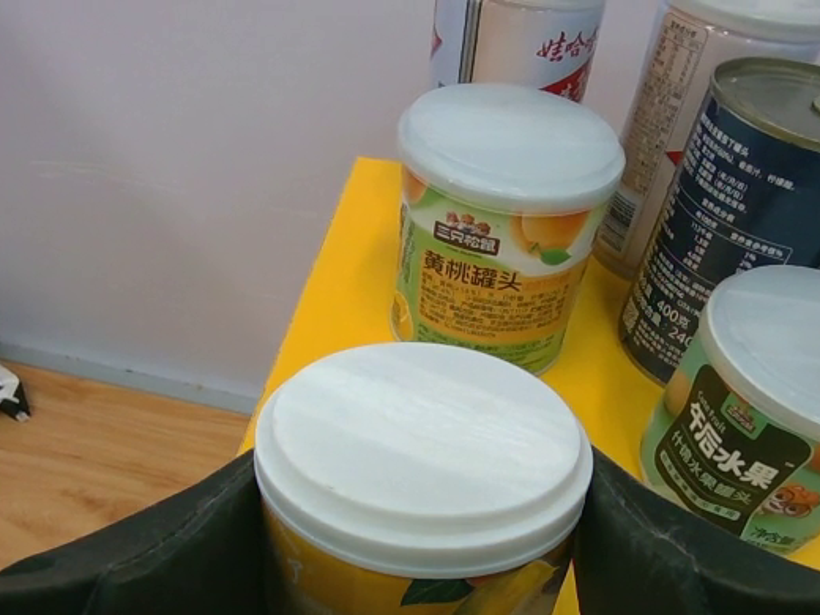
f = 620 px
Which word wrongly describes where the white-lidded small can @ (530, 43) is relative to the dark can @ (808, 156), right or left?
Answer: Right.
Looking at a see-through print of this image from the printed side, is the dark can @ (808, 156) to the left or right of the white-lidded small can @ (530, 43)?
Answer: Right.
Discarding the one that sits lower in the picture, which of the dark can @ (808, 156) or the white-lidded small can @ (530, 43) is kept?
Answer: The white-lidded small can.
